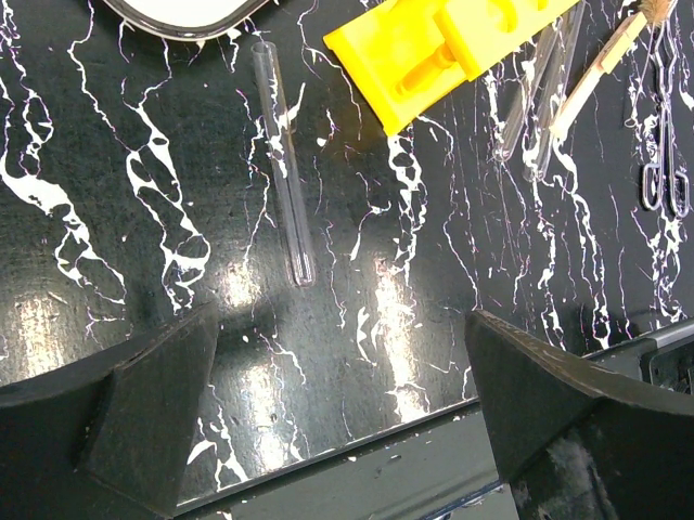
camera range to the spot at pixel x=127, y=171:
0.225 m
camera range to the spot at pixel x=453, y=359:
0.310 m
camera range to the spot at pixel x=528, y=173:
0.351 m
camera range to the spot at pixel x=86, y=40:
0.220 m
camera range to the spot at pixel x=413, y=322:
0.297 m
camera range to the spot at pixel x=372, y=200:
0.288 m
